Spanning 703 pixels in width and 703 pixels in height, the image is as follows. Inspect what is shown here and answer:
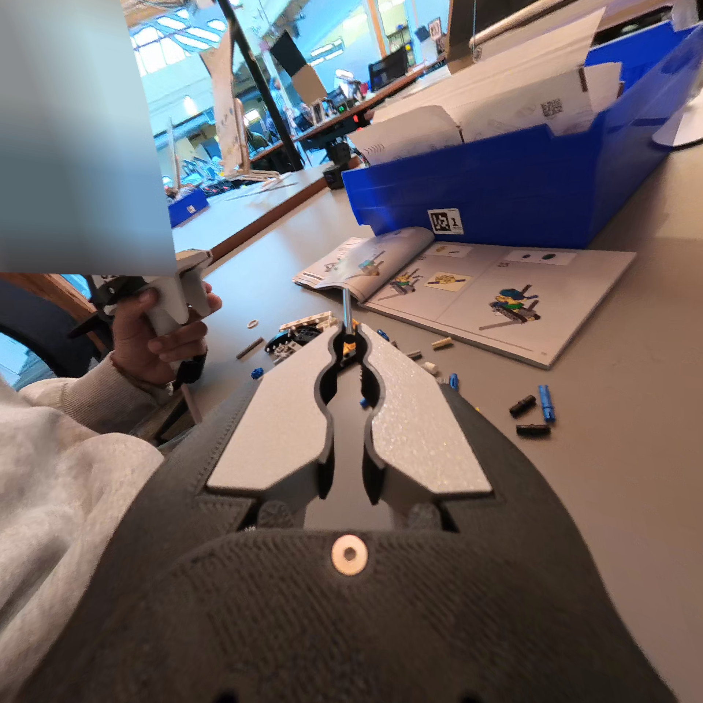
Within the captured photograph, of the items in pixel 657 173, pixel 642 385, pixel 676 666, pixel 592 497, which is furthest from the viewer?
pixel 657 173

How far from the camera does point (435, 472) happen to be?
0.068 meters

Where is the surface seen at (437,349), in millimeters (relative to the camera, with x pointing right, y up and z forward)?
(69, 1, 238)

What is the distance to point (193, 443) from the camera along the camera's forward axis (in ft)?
0.242

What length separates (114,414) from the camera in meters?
0.339

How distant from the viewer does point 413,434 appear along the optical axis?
0.253 ft

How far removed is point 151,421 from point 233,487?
0.396 meters

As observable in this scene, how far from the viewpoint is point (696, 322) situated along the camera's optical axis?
170 mm

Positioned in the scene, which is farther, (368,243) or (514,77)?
(368,243)

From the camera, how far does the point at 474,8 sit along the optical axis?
356mm

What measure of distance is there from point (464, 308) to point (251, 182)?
12.525 ft

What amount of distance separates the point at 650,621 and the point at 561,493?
1.80 inches

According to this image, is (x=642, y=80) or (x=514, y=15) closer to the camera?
(x=642, y=80)

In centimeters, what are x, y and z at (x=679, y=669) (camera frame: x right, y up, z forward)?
(10.5, -10.2, 9.4)

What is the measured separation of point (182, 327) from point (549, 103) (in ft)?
1.204

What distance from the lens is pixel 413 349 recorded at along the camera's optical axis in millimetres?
248

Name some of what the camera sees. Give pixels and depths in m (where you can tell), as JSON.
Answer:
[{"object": "blue pin", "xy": [545, 402], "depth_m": 0.167}, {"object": "open instruction booklet", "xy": [475, 297], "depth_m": 0.258}, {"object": "blue bin", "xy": [532, 190], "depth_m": 0.238}, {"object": "partly built lego model", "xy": [301, 335]}]

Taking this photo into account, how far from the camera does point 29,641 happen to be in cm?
12.0
